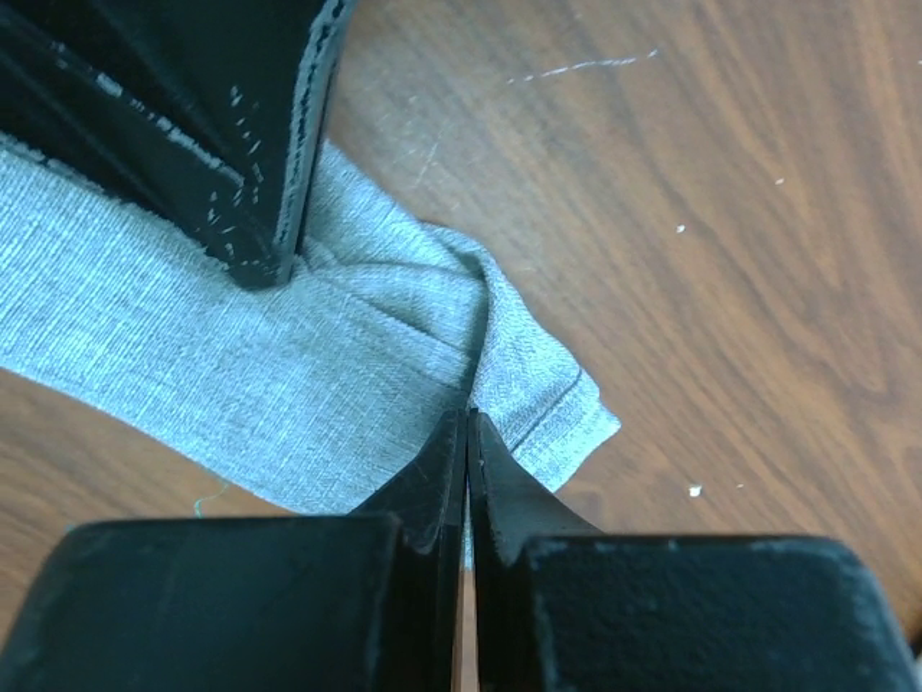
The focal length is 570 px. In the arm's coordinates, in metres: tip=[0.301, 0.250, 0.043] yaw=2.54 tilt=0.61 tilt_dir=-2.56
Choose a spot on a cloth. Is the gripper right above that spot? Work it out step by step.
Cloth: pixel (306, 388)
Spot straight below the gripper: (455, 403)
Offset right in the image ≈ -0.041 m
Offset up in the image ≈ 0.008 m
Image right, in the arm's axes = (cos(yaw), sin(yaw)) = (cos(2.54), sin(2.54)) = (-0.824, 0.566)
Image up, in the arm's axes = (-sin(yaw), cos(yaw)) = (-0.566, -0.824)
Move = offset right · image right + offset up · image up = -0.041 · (-0.824, 0.566) + 0.008 · (-0.566, -0.824) = (0.029, -0.030) m
Target = tip + move = (0.301, 0.250) + (0.029, -0.030) = (0.330, 0.220) m
Distance to move = √(0.029² + (-0.030)²) = 0.042 m
Lined up (within 0.02 m)? 0.042 ≥ 0.02, so no
